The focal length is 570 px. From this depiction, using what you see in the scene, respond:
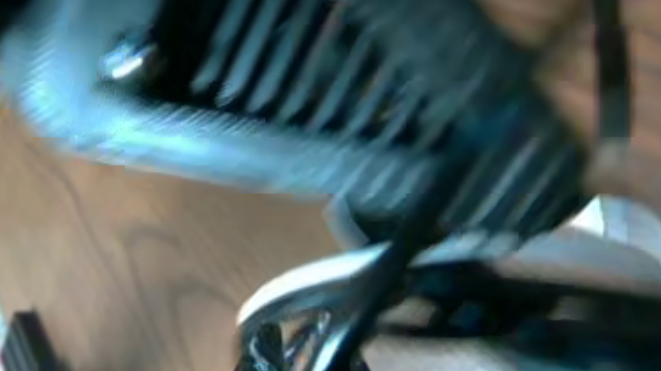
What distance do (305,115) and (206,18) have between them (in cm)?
2.1

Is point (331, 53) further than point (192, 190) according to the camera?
No

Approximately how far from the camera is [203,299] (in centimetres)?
40.9

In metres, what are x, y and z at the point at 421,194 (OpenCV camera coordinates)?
(0.013, 0.001, 0.084)

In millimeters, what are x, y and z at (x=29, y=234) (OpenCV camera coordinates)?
(-370, 61, 675)

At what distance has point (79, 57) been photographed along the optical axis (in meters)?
0.084

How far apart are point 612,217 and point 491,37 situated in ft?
0.602

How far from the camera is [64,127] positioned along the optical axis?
0.088 meters

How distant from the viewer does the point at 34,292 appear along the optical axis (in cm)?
63.7

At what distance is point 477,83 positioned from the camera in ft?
0.252

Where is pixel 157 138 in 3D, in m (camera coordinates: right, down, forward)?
(-0.027, -0.007, 0.087)

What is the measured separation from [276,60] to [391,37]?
0.018 metres

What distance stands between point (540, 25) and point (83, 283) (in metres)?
0.474

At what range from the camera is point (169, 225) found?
456 mm

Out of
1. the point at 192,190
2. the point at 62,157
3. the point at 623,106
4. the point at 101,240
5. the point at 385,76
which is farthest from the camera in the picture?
the point at 62,157

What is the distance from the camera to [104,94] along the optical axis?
86 millimetres

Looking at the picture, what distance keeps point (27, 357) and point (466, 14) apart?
62.0cm

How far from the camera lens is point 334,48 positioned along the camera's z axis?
8.2 cm

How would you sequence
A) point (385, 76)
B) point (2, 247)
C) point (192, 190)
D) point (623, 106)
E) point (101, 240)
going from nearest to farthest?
1. point (385, 76)
2. point (623, 106)
3. point (192, 190)
4. point (101, 240)
5. point (2, 247)

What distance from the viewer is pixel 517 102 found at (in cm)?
7.7

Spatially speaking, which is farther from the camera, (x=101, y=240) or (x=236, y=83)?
(x=101, y=240)

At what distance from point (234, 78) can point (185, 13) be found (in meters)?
0.012

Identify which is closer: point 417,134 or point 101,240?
point 417,134
